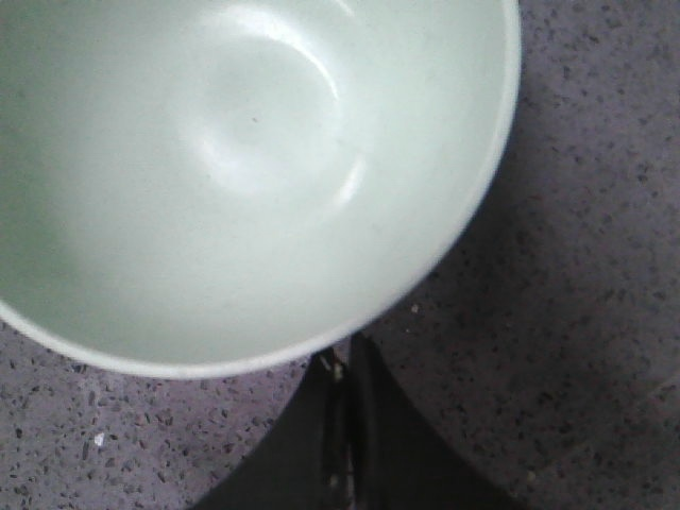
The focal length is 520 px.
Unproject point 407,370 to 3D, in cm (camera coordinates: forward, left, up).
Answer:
(15.5, -2.1, -3.8)

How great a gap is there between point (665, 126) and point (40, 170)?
0.174 metres

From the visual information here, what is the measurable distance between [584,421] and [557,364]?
17 millimetres

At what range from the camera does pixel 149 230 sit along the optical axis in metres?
0.141

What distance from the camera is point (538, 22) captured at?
0.160 m

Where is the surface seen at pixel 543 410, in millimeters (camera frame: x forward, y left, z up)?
(152, -60, -48)

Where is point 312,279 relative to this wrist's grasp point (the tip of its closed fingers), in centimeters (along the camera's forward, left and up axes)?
(0.8, 0.9, 2.3)

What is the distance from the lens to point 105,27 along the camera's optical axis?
0.469 ft

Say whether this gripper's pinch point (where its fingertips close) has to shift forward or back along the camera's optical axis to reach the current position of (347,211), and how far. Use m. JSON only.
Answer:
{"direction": "forward", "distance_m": 0.024}

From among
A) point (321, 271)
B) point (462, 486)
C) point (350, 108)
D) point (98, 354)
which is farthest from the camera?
point (350, 108)

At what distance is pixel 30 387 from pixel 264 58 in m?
0.123

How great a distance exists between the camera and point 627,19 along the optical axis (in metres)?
0.159

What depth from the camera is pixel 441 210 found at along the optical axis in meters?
0.108

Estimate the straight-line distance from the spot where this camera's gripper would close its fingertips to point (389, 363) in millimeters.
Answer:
41

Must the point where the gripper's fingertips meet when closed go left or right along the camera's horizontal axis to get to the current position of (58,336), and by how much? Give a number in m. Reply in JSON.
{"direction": "left", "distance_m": 0.058}

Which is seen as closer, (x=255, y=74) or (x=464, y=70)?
(x=464, y=70)

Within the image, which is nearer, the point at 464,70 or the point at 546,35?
the point at 464,70

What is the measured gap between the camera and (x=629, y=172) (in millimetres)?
156

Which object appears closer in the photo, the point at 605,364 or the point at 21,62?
the point at 21,62

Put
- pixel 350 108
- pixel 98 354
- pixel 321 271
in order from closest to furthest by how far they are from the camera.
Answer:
pixel 98 354 → pixel 321 271 → pixel 350 108

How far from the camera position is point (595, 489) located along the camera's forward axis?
0.150 metres

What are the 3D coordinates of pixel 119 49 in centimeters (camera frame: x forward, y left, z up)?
(14.7, 6.0, 5.4)

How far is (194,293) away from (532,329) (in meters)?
0.096

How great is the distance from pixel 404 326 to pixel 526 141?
0.067 m

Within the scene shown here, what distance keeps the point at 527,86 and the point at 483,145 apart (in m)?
0.069

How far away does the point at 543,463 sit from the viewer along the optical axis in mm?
151

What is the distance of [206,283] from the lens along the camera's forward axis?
0.132 meters
